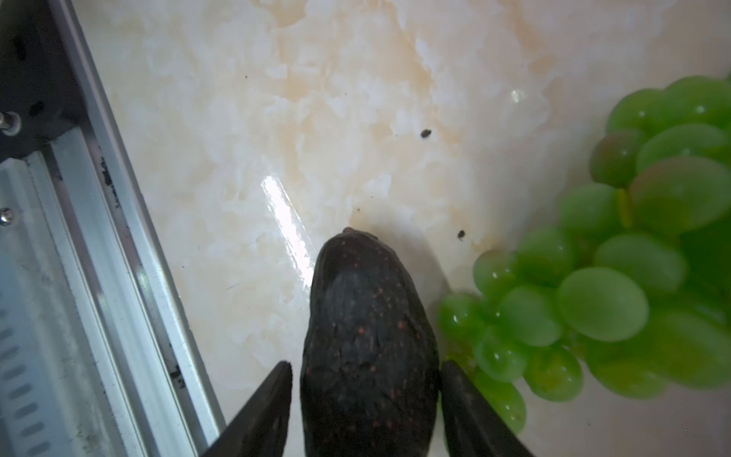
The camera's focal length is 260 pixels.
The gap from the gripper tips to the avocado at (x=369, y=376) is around 0.02 metres.
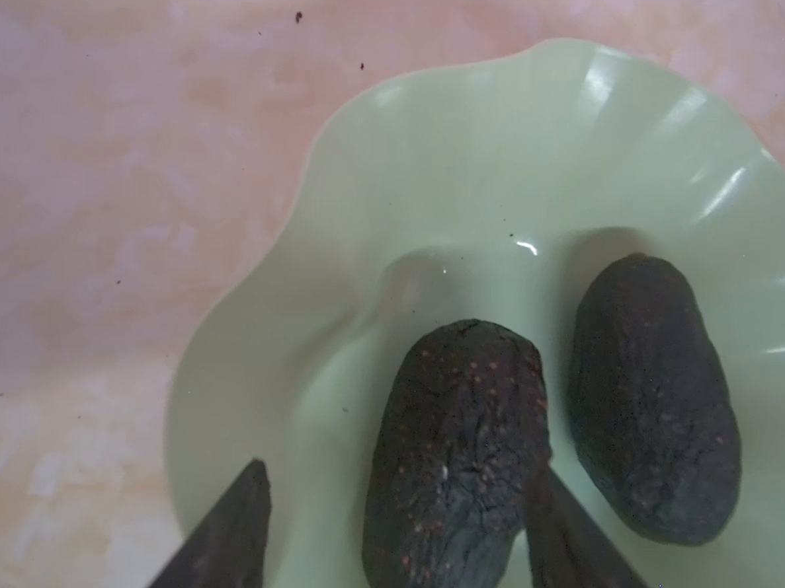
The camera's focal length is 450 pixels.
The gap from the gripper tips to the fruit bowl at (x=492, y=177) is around 0.10 metres.
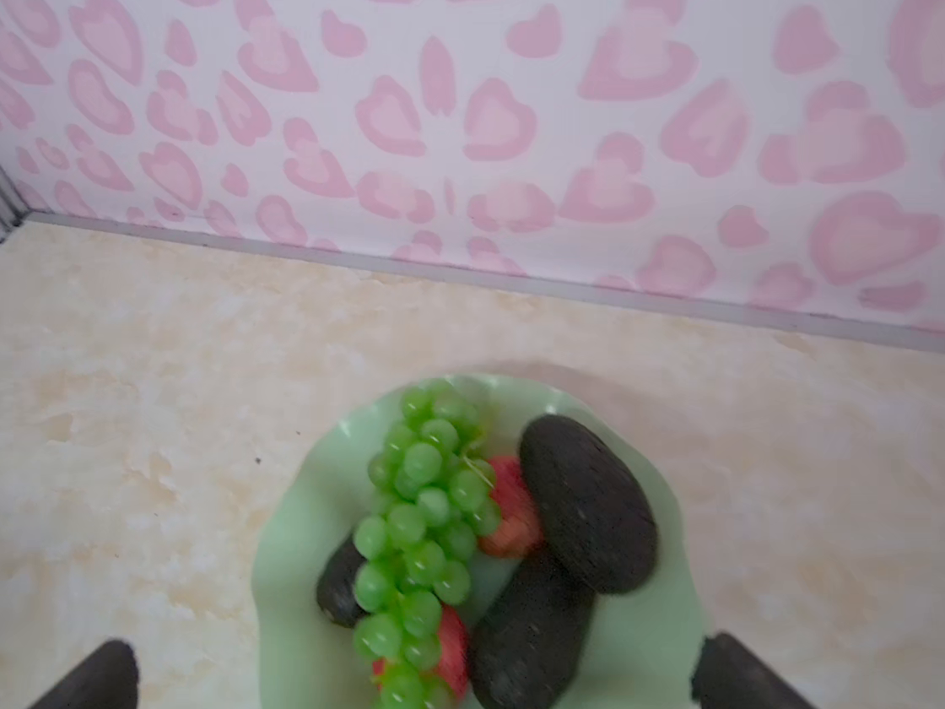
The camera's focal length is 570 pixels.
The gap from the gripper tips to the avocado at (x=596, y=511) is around 0.20 metres.
